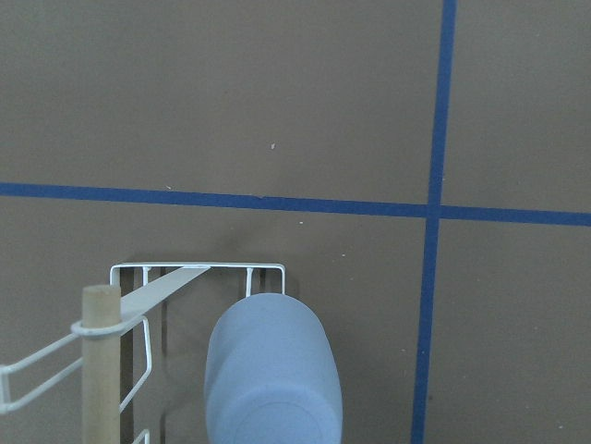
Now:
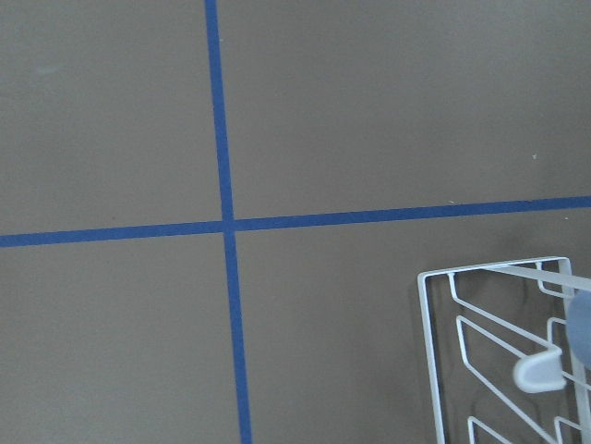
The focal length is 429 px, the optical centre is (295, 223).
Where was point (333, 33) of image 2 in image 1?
out of view
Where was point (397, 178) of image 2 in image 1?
[108, 152]
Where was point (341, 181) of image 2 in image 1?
[45, 148]
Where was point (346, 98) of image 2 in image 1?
[62, 54]
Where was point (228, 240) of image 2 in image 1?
out of view
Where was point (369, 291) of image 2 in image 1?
[63, 275]
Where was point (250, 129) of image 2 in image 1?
out of view
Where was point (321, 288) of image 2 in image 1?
[11, 264]
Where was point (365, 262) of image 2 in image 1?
[61, 242]
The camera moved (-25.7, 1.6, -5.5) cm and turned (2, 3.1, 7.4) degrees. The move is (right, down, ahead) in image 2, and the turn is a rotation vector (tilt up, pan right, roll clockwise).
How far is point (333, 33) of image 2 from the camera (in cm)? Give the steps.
Match in image 1: out of view, so can't triangulate
Estimated depth: about 37.7 cm
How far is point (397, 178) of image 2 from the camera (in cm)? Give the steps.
Match in image 1: (108, 152)
Lens distortion: small
With the camera's turn undone = (108, 152) rotated by (-2, -3.1, -7.4) degrees = (74, 192)
Shift in x = 74 - 397 = -323 px
Pixels from centre = 74 - 295 = -221 px
Depth = (focal length * move right - pixels from centre * move ahead) / shift = (429 * (-25.7) - (-221) * (-5.5)) / (-323) = (-11025.3 - 1215.5) / (-323) = -12240.8 / (-323) = 37.9 cm
